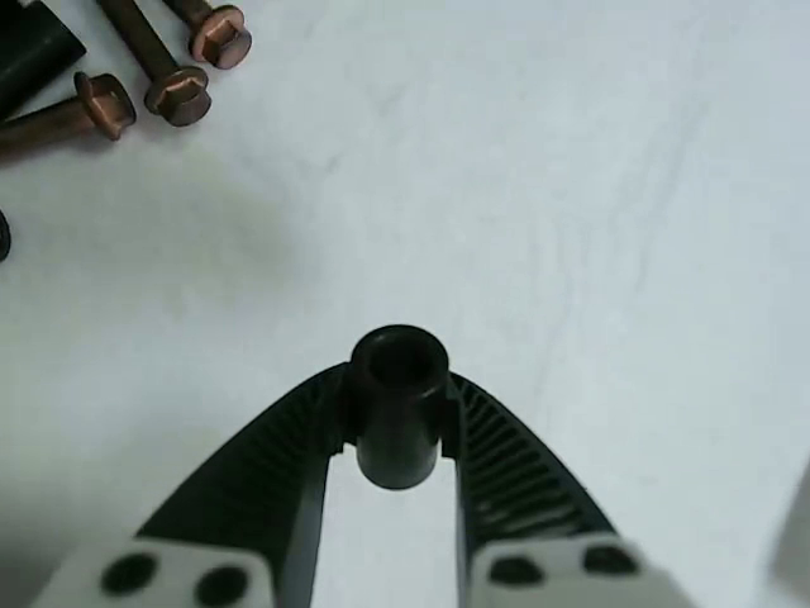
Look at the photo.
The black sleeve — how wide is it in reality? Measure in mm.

approx. 20 mm

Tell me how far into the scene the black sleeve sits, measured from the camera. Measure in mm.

approx. 119 mm

